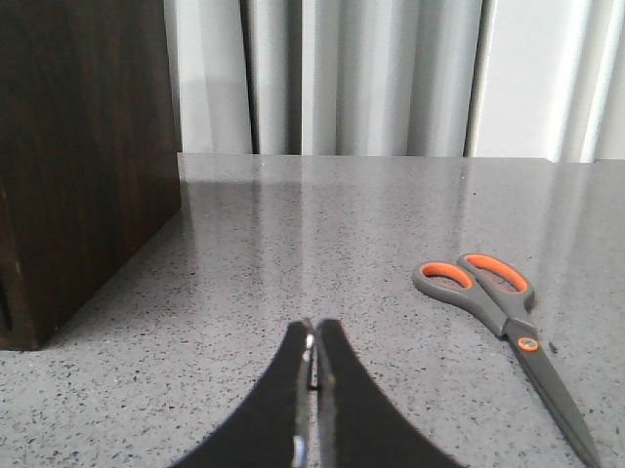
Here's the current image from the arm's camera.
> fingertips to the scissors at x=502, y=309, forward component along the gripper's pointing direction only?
roughly 16.9 centimeters
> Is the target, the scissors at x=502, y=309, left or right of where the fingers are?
right
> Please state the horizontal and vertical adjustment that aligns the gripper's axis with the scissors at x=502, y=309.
12.1 centimeters to the right, 8.9 centimeters down
